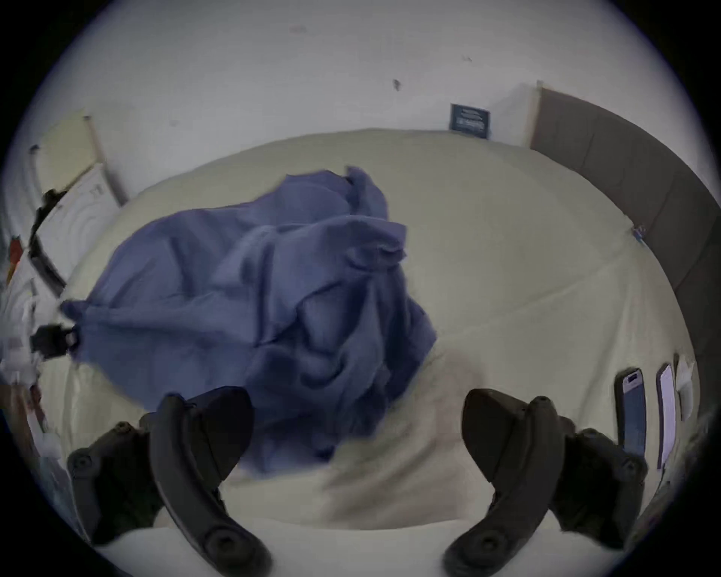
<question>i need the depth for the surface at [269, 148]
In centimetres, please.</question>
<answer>54.4 cm</answer>
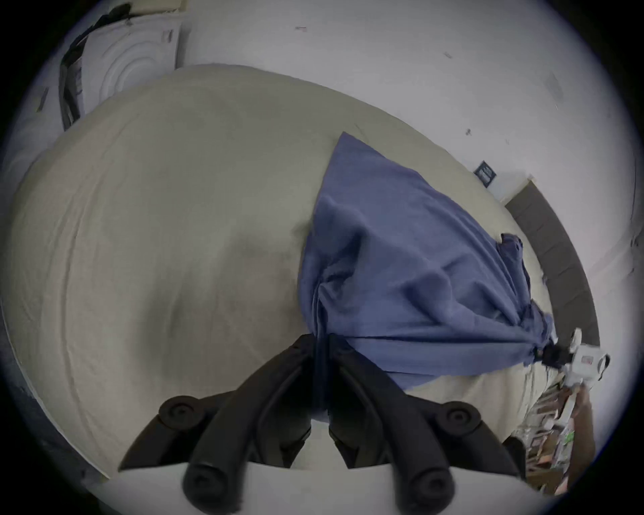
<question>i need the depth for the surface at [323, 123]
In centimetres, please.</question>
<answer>28.7 cm</answer>
